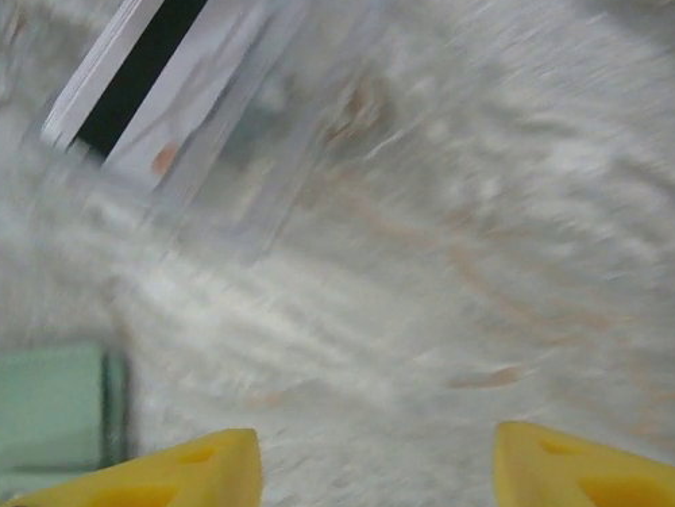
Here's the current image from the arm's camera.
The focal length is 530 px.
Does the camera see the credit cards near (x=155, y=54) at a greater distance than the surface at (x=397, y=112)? No
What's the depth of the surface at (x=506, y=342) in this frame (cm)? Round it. About 18 centimeters from the camera.
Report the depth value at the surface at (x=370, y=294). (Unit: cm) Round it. 20 centimeters.
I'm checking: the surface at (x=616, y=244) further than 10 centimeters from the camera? Yes
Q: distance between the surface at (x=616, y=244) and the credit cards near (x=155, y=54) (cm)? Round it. Around 17 centimeters.
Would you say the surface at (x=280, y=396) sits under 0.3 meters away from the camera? Yes
